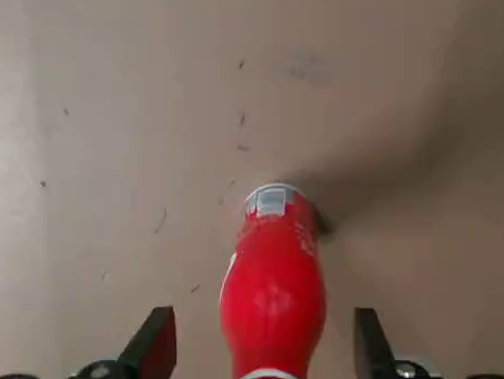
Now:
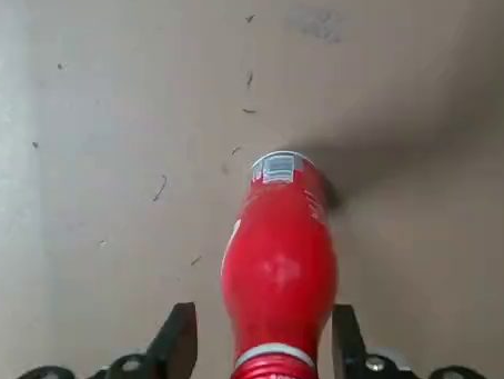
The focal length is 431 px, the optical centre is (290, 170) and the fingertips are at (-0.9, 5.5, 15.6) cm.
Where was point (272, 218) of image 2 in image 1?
[265, 251]
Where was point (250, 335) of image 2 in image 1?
[246, 361]
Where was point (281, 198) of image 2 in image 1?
[273, 232]
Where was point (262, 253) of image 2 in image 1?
[256, 286]
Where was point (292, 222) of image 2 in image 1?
[284, 255]
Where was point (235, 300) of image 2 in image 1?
[233, 329]
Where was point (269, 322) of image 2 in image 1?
[263, 350]
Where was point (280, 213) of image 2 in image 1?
[272, 247]
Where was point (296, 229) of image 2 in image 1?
[288, 261]
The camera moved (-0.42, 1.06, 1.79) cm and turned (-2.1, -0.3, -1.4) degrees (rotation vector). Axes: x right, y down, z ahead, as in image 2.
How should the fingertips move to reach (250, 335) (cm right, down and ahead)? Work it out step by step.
Match in image 1: (246, 361)
Lens distortion: small
With the camera's turn undone = (246, 361) rotated by (2.1, 0.3, 1.4) degrees = (245, 341)
Shift in y = 341 - 335 = 6 px, too small to triangulate
Depth by eye ≈ 14.1 cm
Right of the camera = (x - centre x) × depth / focal length = (250 - 290) × 14.1 / 431 = -1.3 cm
Down from the camera = (y - centre y) × depth / focal length = (335 - 170) × 14.1 / 431 = 5.4 cm
Offset = (right, down, depth) - fingertips = (-1.3, 5.4, 14.1) - (-0.9, 5.5, 15.6) = (-0.4, -0.1, -1.5) cm
Between the fingers? yes
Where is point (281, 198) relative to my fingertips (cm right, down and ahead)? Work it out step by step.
Match in image 1: (273, 232)
Lens distortion: small
With the camera's turn undone = (273, 232) rotated by (2.1, 0.3, 1.4) degrees = (274, 216)
Shift in y = 216 - 198 = 18 px
Pixels from centre = 216 - 170 = 46 px
Depth = (focal length × move down - pixels from centre × move ahead) / shift = (431 × 1.06 - 46 × 1.79) / 18 = (456.86 - 82.34) / 18 = 374.52 / 18 = 20.8 cm
Right of the camera = (x - centre x) × depth / focal length = (281 - 290) × 20.8 / 431 = -0.4 cm
Down from the camera = (y - centre y) × depth / focal length = (198 - 170) × 20.8 / 431 = 1.4 cm
Offset = (right, down, depth) - fingertips = (-0.4, 1.4, 20.8) - (-0.9, 5.5, 15.6) = (0.5, -4.1, 5.2) cm
Between the fingers? no
